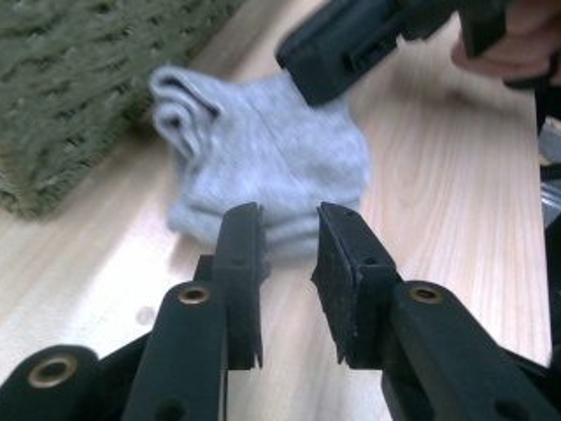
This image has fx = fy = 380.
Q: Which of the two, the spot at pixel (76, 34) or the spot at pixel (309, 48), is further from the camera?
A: The spot at pixel (309, 48).
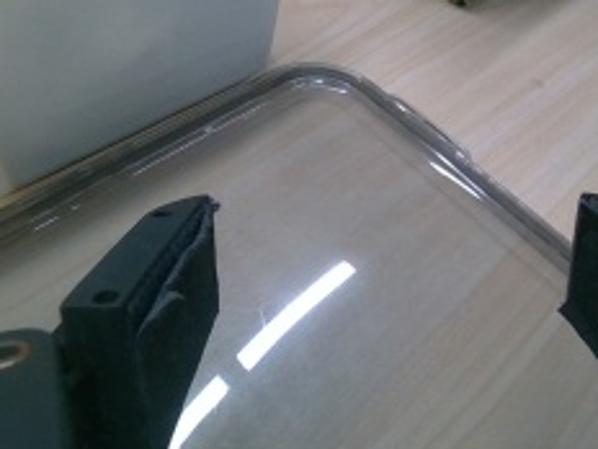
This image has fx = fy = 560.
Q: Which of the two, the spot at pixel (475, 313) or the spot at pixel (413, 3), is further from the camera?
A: The spot at pixel (413, 3).
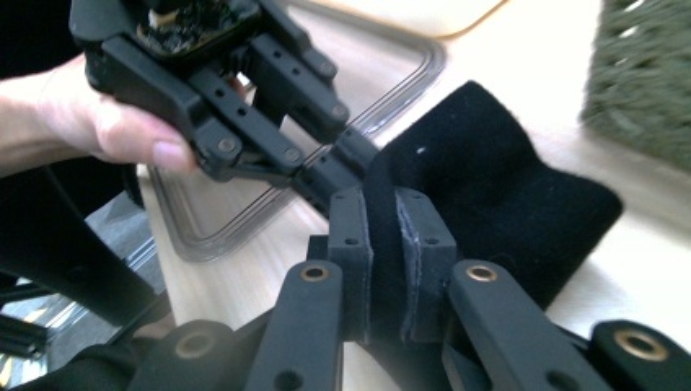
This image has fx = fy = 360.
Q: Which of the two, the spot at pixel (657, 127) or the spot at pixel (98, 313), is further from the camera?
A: The spot at pixel (98, 313).
